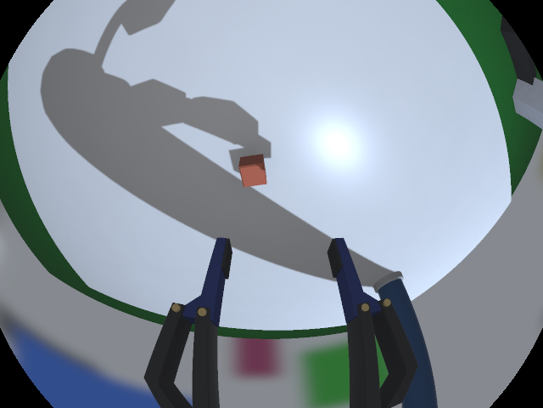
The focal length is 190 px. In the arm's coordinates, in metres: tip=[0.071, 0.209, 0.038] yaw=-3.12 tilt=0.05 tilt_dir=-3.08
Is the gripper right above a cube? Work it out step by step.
Cube: at (253, 170)
Spot straight below the gripper: (272, 178)
Gap right in the picture ~ -0.020 m
Gap up in the picture ~ 0.022 m
Picture right, in the arm's axes = (cos(yaw), sin(yaw)) = (cos(-3.12), sin(-3.12)) = (-1.000, -0.022)
Picture up, in the arm's axes = (-sin(yaw), cos(yaw)) = (0.022, -1.000)
Move = gap right * picture right + gap up * picture up = -0.020 * (-1.000, -0.022) + 0.022 * (0.022, -1.000) = (0.020, -0.022) m
Target = tip + move = (0.071, 0.209) + (0.020, -0.022) = (0.091, 0.187) m
Length of the move = sqrt(0.020**2 + (-0.022)**2) = 0.030 m
Lined up (within 0.02 m)? 0.030 >= 0.02, so no
